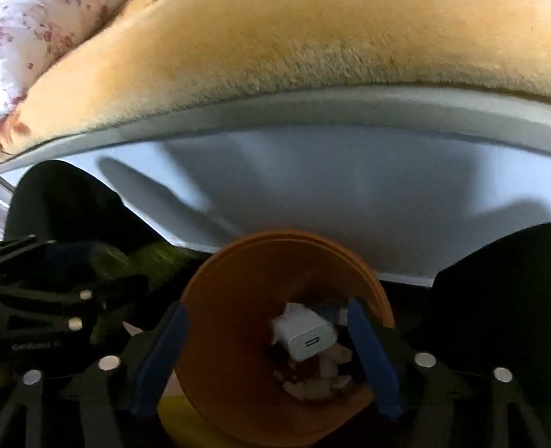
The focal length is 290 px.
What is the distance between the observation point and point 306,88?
14.0 cm

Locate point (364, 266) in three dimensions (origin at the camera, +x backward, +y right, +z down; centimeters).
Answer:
(-27.6, 8.8, 4.2)

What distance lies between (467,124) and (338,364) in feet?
1.418

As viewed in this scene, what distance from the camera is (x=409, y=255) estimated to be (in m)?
0.324

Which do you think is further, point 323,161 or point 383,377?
point 323,161

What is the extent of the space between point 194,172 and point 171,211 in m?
0.155

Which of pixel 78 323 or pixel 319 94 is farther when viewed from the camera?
pixel 319 94

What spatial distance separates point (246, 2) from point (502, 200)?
226mm

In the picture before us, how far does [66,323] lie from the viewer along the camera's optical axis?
10.3 cm

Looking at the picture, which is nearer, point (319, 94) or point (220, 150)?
point (319, 94)

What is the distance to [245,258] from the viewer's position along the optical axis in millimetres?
356

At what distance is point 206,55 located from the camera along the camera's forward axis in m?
0.134

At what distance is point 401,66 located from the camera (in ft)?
0.347

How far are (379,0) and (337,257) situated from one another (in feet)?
0.836

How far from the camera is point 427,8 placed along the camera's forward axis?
8.2 cm

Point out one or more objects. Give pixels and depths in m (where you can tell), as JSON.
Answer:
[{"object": "tan plush blanket", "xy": [312, 29], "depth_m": 0.108}, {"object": "rolled floral quilt", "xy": [45, 15]}]

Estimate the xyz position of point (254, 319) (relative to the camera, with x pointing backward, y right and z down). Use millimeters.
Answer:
(-458, -34, 157)

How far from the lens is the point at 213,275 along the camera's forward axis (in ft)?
1.126
